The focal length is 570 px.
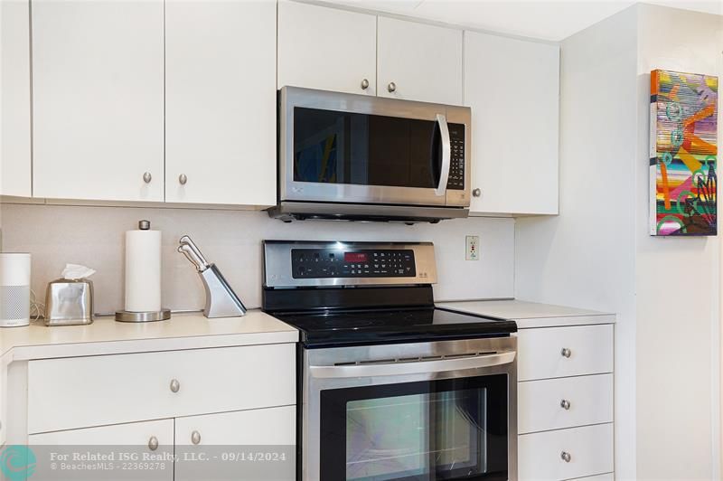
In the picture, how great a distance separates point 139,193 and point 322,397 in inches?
34.2

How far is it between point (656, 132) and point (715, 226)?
0.43 metres

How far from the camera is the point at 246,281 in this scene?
2191 millimetres

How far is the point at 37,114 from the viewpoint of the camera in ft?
5.51

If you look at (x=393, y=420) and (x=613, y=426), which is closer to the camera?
(x=393, y=420)

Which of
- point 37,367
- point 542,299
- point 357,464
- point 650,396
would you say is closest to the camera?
point 37,367

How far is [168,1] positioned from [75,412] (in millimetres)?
1282

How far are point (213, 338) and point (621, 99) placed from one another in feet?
5.54

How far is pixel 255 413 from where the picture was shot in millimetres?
1664

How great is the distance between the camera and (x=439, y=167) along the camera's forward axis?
2.11 meters

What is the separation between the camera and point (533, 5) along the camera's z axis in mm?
2098

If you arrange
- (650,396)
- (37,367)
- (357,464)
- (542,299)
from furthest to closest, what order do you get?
(542,299) → (650,396) → (357,464) → (37,367)

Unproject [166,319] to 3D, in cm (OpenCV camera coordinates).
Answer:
(-66, 27, 192)

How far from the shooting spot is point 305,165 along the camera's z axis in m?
1.94

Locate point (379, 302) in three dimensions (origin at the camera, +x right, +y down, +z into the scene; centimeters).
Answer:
(7, 25, 231)

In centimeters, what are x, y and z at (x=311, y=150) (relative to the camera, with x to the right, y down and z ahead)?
(-17, -31, 195)

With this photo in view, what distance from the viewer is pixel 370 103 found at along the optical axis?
202cm

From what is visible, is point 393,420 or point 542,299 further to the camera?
point 542,299

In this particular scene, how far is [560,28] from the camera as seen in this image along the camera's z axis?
2.30 metres

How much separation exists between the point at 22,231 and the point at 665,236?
2.25 meters

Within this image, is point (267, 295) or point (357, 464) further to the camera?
point (267, 295)

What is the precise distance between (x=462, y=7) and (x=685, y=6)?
83 centimetres

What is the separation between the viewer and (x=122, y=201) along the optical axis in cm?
182
